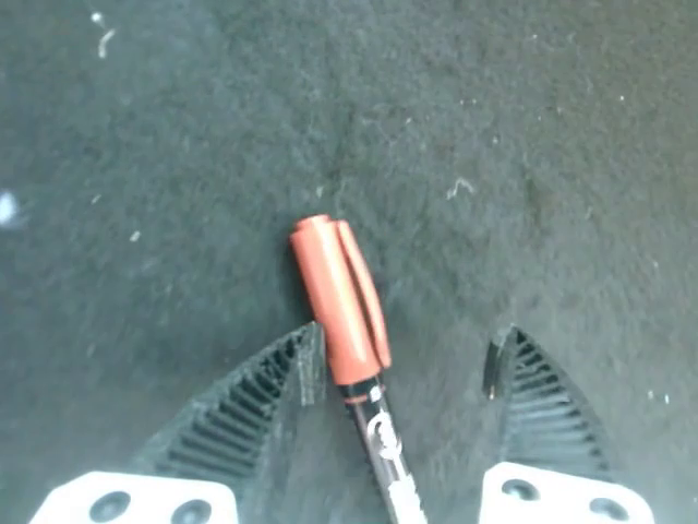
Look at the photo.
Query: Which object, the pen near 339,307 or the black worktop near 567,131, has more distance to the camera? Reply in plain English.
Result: It's the black worktop.
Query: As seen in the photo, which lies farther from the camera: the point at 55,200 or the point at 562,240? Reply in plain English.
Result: the point at 562,240
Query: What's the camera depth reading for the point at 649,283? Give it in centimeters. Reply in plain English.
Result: About 16.7cm.
